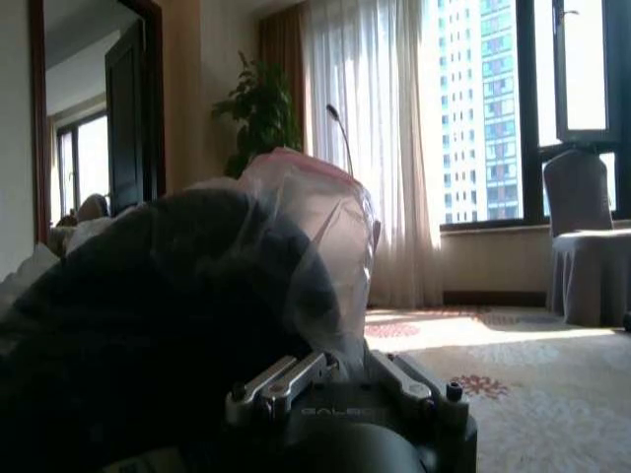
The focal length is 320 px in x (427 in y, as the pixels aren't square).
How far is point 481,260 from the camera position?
2.622m

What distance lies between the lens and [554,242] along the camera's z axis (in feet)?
7.316

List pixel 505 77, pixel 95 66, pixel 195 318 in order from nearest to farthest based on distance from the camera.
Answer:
pixel 195 318 → pixel 505 77 → pixel 95 66

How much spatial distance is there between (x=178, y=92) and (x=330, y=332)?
9.730ft

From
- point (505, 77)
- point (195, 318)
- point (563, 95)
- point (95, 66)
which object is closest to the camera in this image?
point (195, 318)

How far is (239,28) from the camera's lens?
3087 mm

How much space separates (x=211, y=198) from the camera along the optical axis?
0.203 meters

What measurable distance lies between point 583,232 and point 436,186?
3.486 feet

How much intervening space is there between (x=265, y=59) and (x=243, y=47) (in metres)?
0.291

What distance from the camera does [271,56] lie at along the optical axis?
10.936ft

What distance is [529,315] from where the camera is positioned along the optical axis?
220.6 centimetres

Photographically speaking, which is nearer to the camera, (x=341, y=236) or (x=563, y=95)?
(x=341, y=236)

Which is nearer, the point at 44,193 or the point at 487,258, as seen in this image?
the point at 44,193

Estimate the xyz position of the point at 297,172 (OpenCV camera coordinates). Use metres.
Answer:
(-0.014, -0.036, 0.217)

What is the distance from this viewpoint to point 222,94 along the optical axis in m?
2.850

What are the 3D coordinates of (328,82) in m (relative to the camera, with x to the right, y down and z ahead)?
(0.112, -1.199, 3.179)

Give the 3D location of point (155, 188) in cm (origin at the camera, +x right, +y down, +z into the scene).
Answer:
(-134.9, -34.1, 266.1)

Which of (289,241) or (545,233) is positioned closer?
(289,241)

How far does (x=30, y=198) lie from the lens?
189.3 centimetres

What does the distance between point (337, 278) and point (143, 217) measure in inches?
4.79

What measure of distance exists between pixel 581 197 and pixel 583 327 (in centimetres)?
82.3

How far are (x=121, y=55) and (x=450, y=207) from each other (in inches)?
124.89

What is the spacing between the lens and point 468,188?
2805mm
